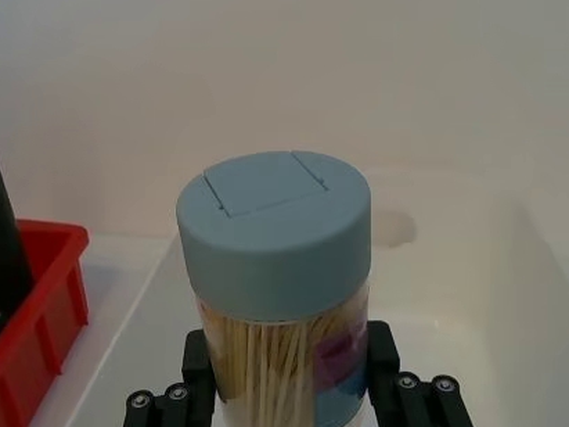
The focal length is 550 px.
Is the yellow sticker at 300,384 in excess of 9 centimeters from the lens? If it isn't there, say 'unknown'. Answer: unknown
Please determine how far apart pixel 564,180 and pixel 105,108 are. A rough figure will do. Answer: Approx. 37 centimeters.
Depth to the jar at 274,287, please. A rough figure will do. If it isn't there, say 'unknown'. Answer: Approx. 11 centimeters.
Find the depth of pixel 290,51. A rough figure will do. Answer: Approx. 39 centimeters.
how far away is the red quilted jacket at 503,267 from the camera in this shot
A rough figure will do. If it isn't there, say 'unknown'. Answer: unknown
